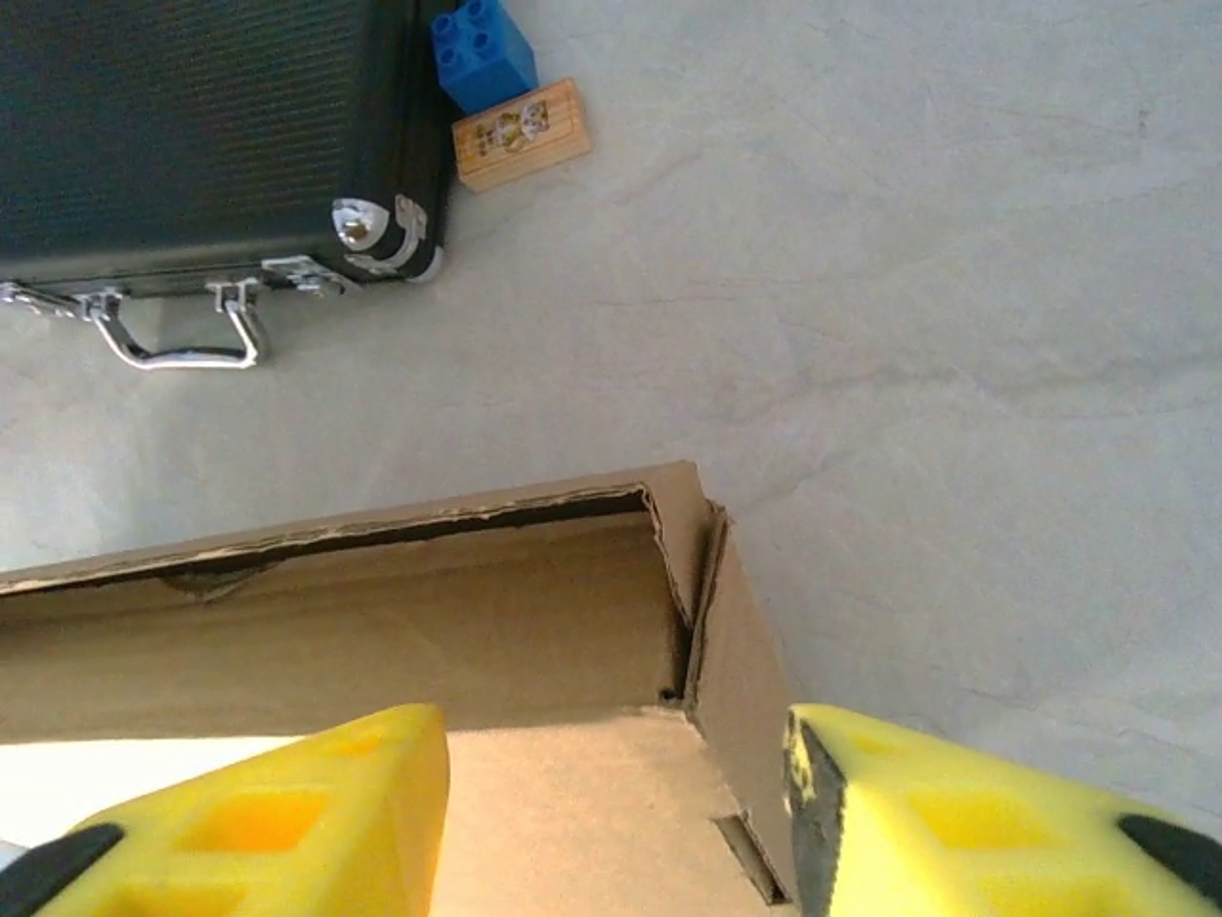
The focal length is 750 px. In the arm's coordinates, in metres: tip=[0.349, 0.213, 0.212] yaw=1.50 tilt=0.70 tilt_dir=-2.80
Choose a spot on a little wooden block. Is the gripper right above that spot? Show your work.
Little wooden block: at (520, 134)
Where the gripper would land: (784, 642)
Gap right in the picture ≈ -0.099 m
Gap up in the picture ≈ 0.218 m
Picture right, in the arm's axes = (cos(yaw), sin(yaw)) = (cos(1.50), sin(1.50)) = (0.071, 0.997)
Picture up, in the arm's axes = (-sin(yaw), cos(yaw)) = (-0.997, 0.071)
Move = gap right × picture right + gap up × picture up = -0.099 × (0.071, 0.997) + 0.218 × (-0.997, 0.071) = (-0.224, -0.083) m
Target = tip + move = (0.349, 0.213) + (-0.224, -0.083) = (0.125, 0.130) m
Distance to move = √((-0.224)² + (-0.083)²) = 0.239 m
Lined up (within 0.02 m)? 0.239 ≥ 0.02, so no
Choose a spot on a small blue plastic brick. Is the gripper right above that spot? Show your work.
Small blue plastic brick: at (478, 48)
Where the gripper would land: (784, 642)
Gap right in the picture ≈ -0.104 m
Gap up in the picture ≈ 0.240 m
Picture right, in the arm's axes = (cos(yaw), sin(yaw)) = (cos(1.50), sin(1.50)) = (0.071, 0.997)
Picture up, in the arm's axes = (-sin(yaw), cos(yaw)) = (-0.997, 0.071)
Move = gap right × picture right + gap up × picture up = -0.104 × (0.071, 0.997) + 0.240 × (-0.997, 0.071) = (-0.247, -0.087) m
Target = tip + move = (0.349, 0.213) + (-0.247, -0.087) = (0.102, 0.126) m
Distance to move = √((-0.247)² + (-0.087)²) = 0.262 m
Lined up (within 0.02 m)? 0.262 ≥ 0.02, so no
